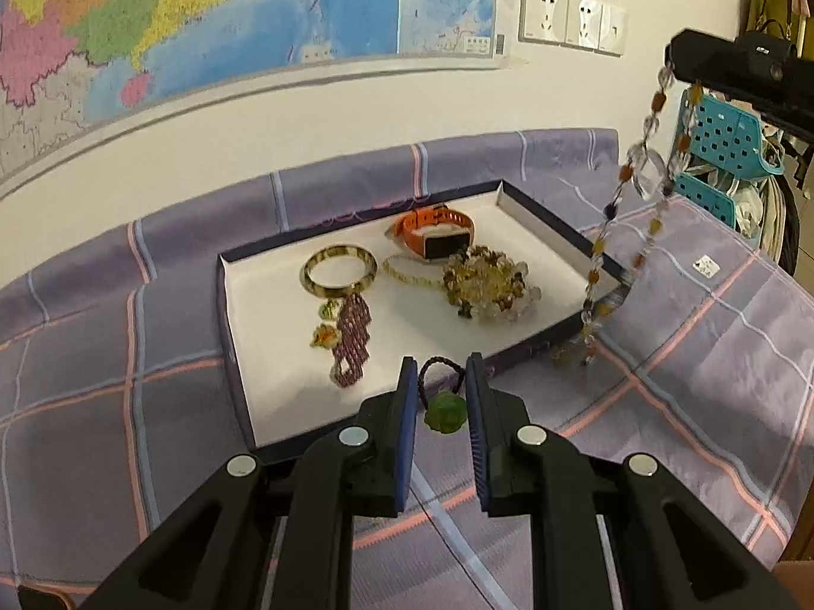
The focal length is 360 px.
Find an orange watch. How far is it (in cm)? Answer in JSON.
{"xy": [429, 245], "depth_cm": 31.1}
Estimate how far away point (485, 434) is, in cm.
8.1
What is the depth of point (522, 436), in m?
0.08
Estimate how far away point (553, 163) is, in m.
0.54
